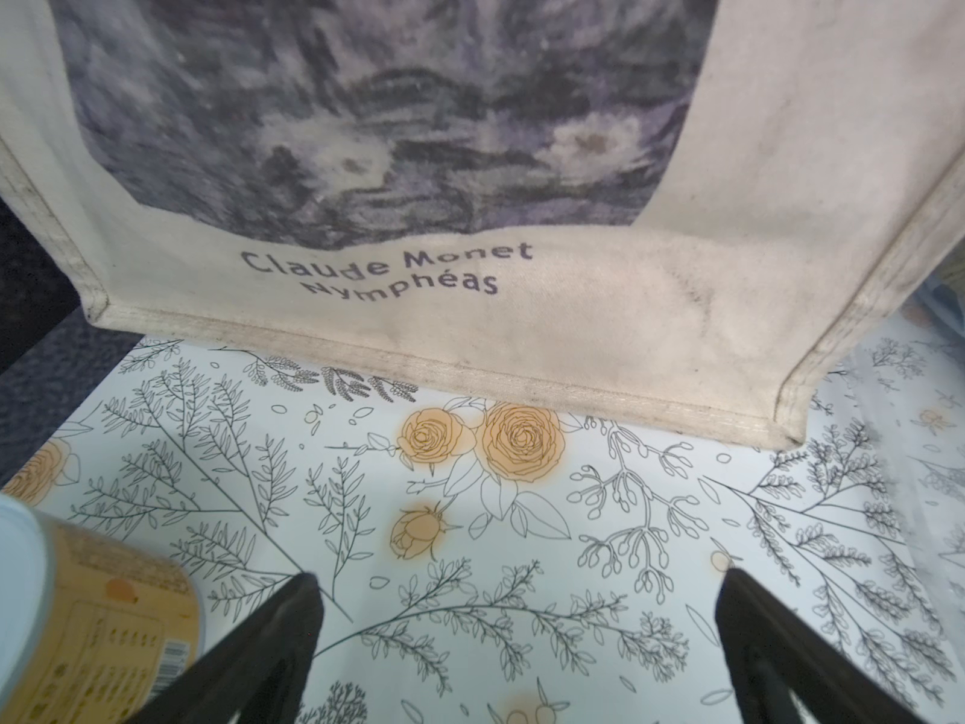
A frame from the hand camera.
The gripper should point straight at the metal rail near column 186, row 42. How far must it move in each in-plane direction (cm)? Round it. I don't see any metal rail in this image.
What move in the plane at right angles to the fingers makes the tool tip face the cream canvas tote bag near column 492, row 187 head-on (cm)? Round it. The offset is 1 cm left and 8 cm up.
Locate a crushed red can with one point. No crushed red can in view, so I can't say.
